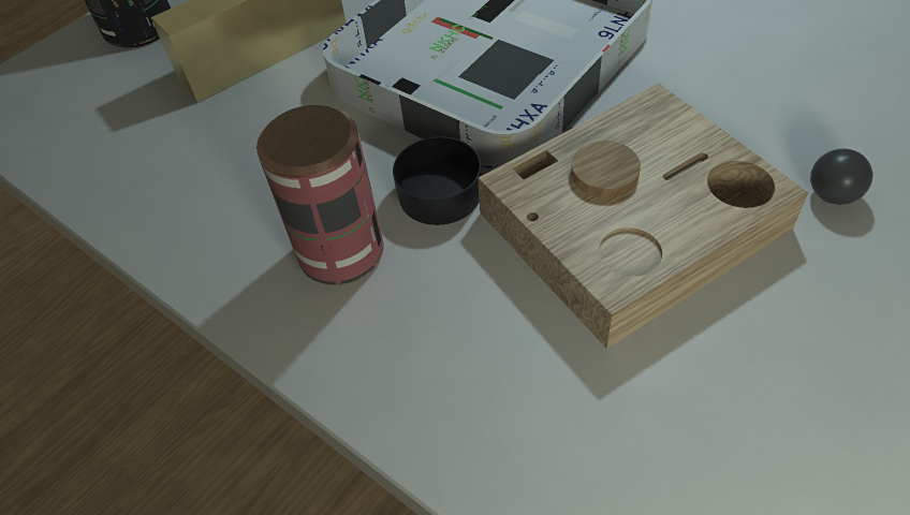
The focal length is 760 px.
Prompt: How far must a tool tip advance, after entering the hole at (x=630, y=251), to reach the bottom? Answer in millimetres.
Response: 3 millimeters

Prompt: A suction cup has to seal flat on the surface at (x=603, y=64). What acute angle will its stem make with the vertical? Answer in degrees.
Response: 90°

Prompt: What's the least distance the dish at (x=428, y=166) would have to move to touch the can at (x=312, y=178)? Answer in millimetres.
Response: 27 millimeters

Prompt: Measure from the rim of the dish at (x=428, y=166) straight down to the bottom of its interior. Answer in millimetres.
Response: 26 millimeters

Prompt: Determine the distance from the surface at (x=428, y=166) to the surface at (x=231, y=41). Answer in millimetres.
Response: 228 millimeters

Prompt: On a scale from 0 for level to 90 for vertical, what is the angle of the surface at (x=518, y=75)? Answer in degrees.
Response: 0°

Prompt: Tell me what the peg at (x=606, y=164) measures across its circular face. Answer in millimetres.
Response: 49 millimeters

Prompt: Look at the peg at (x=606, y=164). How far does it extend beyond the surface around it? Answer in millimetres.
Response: 10 millimeters

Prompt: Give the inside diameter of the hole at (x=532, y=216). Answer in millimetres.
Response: 8 millimeters

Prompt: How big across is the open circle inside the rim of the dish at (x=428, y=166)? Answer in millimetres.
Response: 67 millimeters

